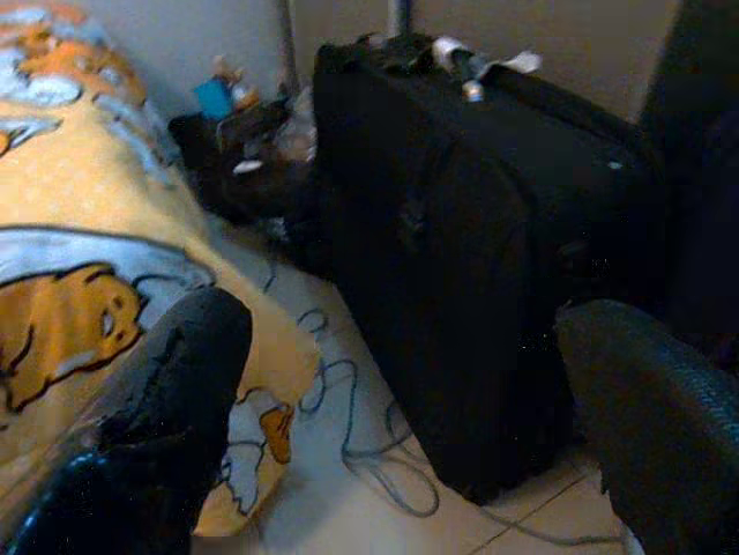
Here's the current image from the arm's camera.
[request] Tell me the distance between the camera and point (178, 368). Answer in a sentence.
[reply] Point (178, 368) sits about 0.070m away.
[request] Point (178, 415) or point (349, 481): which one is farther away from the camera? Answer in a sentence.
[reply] The farther one is point (349, 481).
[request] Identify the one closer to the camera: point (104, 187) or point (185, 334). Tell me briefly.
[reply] Point (185, 334).
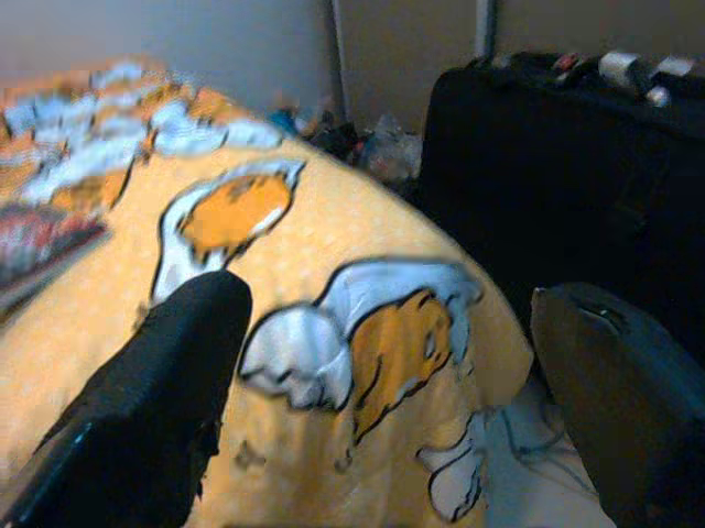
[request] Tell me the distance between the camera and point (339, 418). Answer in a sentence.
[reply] Point (339, 418) sits about 0.407m away.
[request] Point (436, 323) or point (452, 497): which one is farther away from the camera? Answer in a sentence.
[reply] The farther one is point (452, 497).
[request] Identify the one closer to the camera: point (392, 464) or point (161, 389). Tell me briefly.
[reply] Point (161, 389).
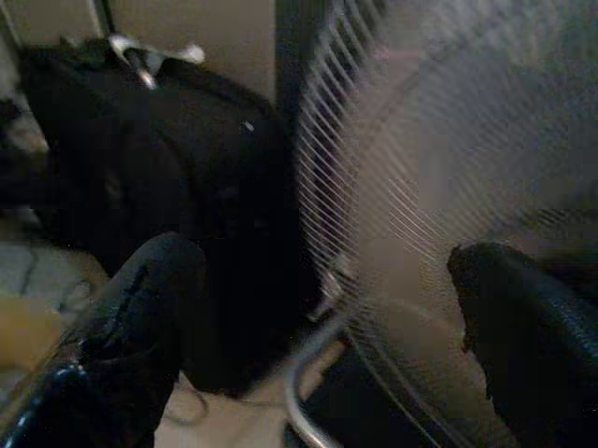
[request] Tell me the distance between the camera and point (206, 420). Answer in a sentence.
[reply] Point (206, 420) sits about 0.778m away.
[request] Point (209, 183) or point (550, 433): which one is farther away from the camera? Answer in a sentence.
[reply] The farther one is point (209, 183).
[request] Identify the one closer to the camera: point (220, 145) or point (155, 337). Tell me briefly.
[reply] Point (155, 337).
